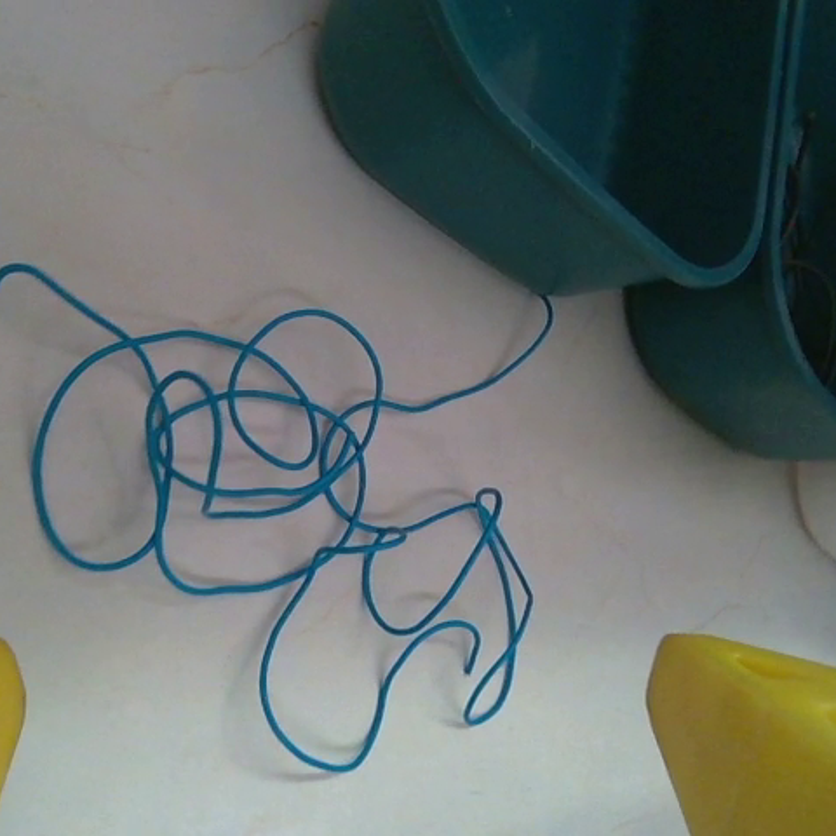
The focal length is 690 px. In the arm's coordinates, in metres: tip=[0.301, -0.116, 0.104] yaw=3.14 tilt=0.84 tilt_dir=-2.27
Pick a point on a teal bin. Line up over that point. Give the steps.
Teal bin: pixel (549, 157)
Going straight down, the gripper lands at: (123, 610)
Gap right in the picture ≈ 0.081 m
Gap up in the picture ≈ 0.111 m
Picture right, in the arm's axes = (cos(yaw), sin(yaw)) = (cos(3.14), sin(3.14)) = (-1.000, 0.002)
Picture up, in the arm's axes = (-sin(yaw), cos(yaw)) = (-0.002, -1.000)
Move = gap right × picture right + gap up × picture up = 0.081 × (-1.000, 0.002) + 0.111 × (-0.002, -1.000) = (-0.081, -0.111) m
Target = tip + move = (0.301, -0.116) + (-0.081, -0.111) = (0.220, -0.227) m
Length of the move = √((-0.081)² + (-0.111)²) = 0.137 m
Lined up before the move (within 0.02 m)? 0.137 ≥ 0.02, so no
